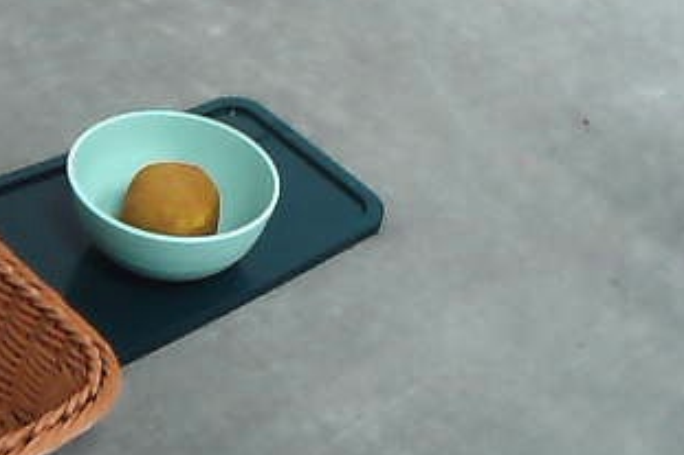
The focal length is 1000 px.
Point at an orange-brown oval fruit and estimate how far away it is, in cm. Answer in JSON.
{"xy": [172, 196], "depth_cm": 56.6}
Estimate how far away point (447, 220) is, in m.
0.68
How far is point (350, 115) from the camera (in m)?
0.76
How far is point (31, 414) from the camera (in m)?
0.48
